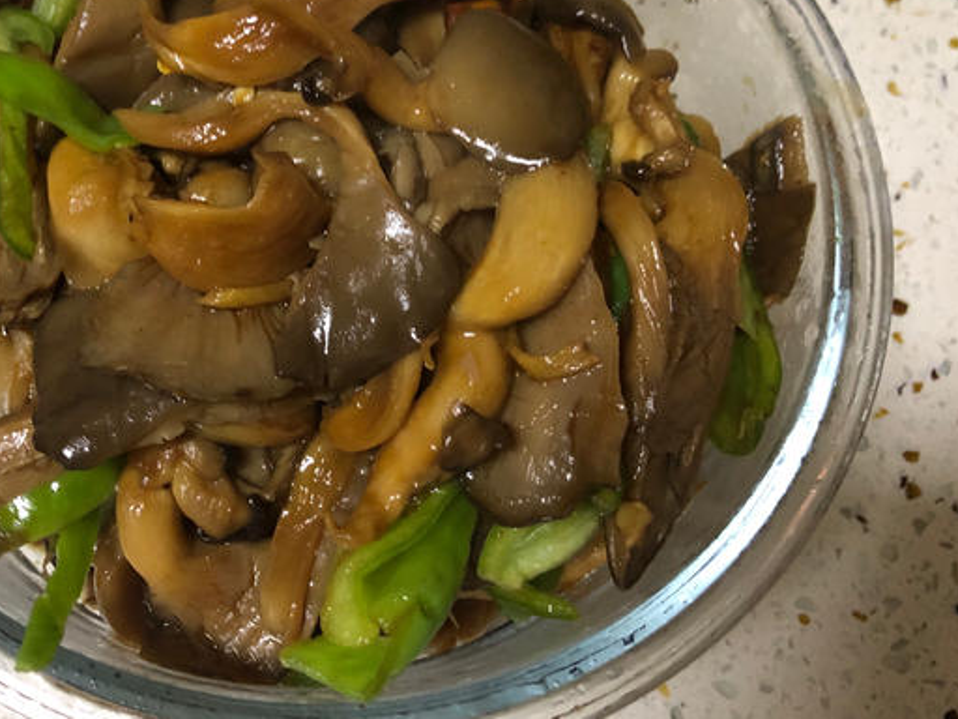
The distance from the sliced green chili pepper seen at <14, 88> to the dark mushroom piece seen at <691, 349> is 11.5 cm.
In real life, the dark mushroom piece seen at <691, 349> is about 6.9 cm long.
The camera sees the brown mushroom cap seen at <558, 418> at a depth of 24.8 cm.
